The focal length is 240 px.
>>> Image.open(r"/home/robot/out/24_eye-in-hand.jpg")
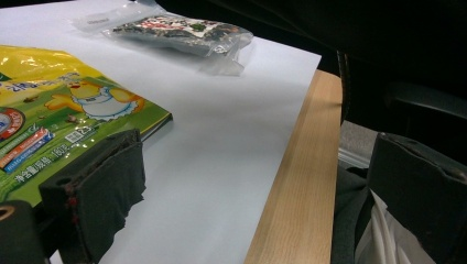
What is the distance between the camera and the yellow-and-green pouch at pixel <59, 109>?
The yellow-and-green pouch at pixel <59, 109> sits about 18.6 cm away.
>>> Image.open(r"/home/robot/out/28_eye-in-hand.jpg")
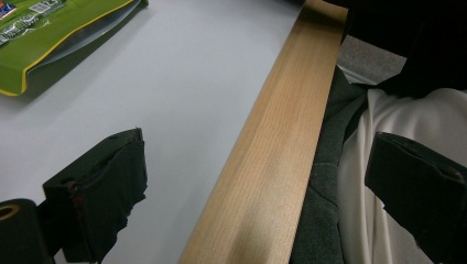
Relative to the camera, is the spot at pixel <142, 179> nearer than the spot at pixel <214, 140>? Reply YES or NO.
YES
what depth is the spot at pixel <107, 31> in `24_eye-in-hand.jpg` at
The depth is 36.6 cm.
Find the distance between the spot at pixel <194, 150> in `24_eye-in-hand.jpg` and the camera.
Roughly 21.1 cm from the viewpoint.
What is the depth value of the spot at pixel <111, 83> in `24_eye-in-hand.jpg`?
It's roughly 24.4 cm from the lens.
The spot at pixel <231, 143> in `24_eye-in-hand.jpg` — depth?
Looks like 22.7 cm.
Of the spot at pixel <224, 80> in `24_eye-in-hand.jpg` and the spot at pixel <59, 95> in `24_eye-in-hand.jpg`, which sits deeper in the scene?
That's the spot at pixel <224, 80> in `24_eye-in-hand.jpg`.
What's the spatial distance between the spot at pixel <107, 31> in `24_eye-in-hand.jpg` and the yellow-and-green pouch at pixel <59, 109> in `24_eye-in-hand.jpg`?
It's about 23.3 cm.
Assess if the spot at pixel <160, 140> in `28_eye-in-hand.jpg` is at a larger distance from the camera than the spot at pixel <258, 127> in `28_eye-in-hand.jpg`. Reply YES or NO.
NO
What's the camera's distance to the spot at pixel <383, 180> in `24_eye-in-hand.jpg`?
It's about 8.4 cm away.
